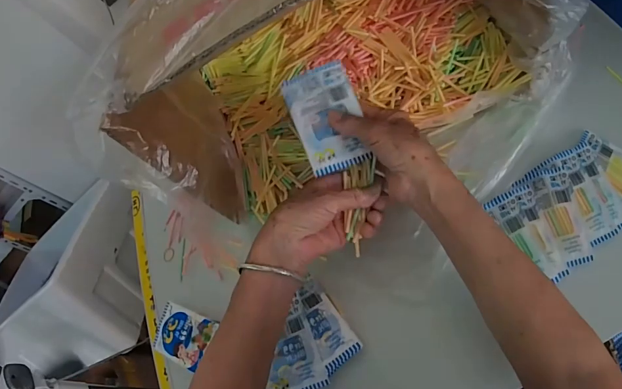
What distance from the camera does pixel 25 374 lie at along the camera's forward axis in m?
0.439

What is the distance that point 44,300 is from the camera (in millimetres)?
656

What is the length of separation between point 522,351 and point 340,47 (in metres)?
0.397

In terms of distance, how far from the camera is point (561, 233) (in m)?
0.334

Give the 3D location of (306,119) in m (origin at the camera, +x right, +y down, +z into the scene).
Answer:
(-0.004, -0.073, 0.389)

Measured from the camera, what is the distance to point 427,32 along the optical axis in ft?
1.472

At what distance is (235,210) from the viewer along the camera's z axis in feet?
1.624

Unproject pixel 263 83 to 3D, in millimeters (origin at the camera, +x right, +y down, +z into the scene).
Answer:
(-64, -153, 534)

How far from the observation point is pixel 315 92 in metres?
0.388

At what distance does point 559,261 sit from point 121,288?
78.4cm

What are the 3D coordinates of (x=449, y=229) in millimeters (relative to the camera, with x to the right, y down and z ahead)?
(109, 25, 306)

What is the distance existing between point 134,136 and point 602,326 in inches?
28.34

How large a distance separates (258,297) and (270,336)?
3.9 centimetres

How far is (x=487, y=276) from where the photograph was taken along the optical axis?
0.908 feet

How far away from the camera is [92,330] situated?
0.675 meters

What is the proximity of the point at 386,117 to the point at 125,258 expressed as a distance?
707 mm

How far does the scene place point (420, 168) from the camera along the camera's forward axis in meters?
0.319
